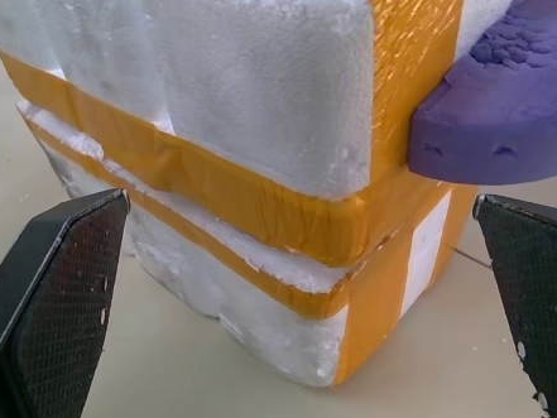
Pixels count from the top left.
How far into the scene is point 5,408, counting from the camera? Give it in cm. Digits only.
6.0

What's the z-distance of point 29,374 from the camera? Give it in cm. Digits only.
6.0

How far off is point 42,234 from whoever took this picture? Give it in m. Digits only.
0.072

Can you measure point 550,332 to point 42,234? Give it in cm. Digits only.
8.0

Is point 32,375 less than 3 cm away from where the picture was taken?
No

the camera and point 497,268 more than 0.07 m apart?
Yes

